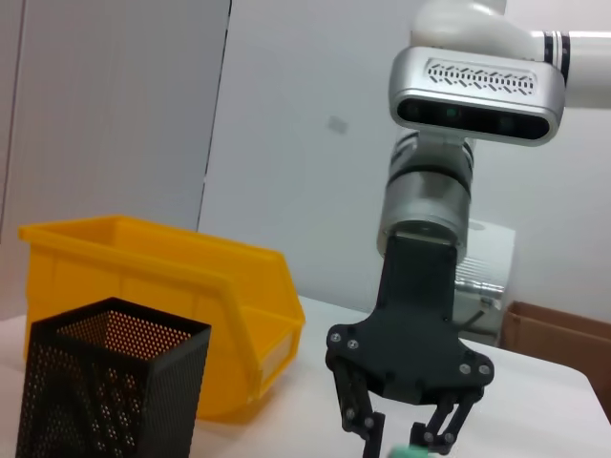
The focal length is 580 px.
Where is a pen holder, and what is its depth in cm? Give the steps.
Location: (106, 391)
Endpoints: (24, 373), (200, 393)
Size in pixels = √((200 − 24)² + (393 − 373)²) = 177 px
Physical size ≈ 9.8 cm
Distance = focal length × physical size ÷ size in pixels = 580 × 9.8 ÷ 177 = 32.1 cm
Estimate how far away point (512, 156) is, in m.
2.749
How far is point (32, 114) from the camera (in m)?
0.572
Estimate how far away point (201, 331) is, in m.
0.345
